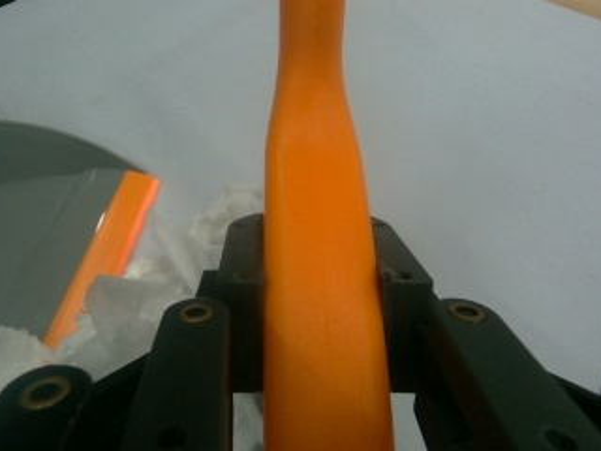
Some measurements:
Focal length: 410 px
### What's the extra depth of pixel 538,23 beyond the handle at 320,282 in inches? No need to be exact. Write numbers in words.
Seven inches

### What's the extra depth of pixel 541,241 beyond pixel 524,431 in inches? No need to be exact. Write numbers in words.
Five inches

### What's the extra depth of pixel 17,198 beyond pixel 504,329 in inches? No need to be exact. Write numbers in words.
Five inches

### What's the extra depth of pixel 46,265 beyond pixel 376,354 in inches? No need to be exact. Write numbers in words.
Four inches

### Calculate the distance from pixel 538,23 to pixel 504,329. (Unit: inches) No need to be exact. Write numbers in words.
Ten inches

